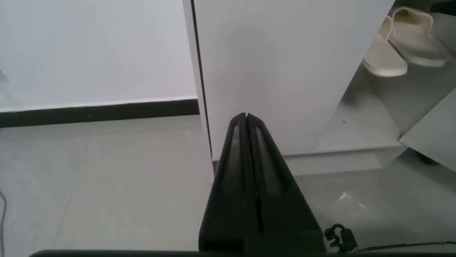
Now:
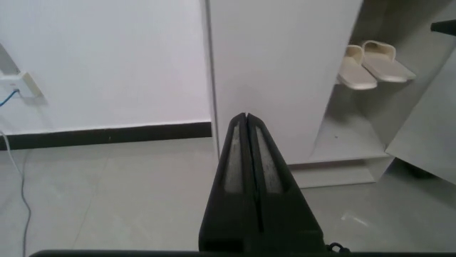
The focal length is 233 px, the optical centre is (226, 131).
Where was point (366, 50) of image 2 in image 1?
[395, 20]
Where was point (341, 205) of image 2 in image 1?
[343, 194]
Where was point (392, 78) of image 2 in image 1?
[426, 62]
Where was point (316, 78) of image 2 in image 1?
[334, 65]
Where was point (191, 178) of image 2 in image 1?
[181, 164]
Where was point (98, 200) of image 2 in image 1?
[80, 188]
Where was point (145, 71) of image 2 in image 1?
[121, 41]
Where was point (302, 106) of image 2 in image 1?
[312, 97]
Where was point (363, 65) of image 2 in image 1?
[389, 40]
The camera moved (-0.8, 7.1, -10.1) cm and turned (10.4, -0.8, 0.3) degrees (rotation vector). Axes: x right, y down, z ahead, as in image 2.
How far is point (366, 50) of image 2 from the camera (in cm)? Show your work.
Match in image 1: (395, 20)
Lens distortion: small
Without the rotation = (395, 20) rotated by (-10.4, 0.8, -0.3) degrees = (388, 67)
Disparity in x = 388 - 366 = 22 px
Pixels from centre = 388 - 226 = 162 px
Depth = (focal length * move right - pixels from centre * move ahead) / disparity = (233 * (-0.8) - 162 * (-10.1)) / 22 = (-186.4 - (-1636.2)) / 22 = 1449.8 / 22 = 65.9 cm
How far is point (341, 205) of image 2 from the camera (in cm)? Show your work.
Match in image 1: (343, 194)
Lens distortion: small
Without the rotation = (343, 194) rotated by (-10.4, 0.8, -0.3) degrees = (356, 242)
Disparity in y = 242 - 205 = 37 px
Pixels from centre = 242 - 131 = 111 px
Depth = (focal length * move down - pixels from centre * move ahead) / disparity = (233 * 7.1 - 111 * (-10.1)) / 37 = (1654.3 - (-1121.1)) / 37 = 2775.4 / 37 = 75.0 cm
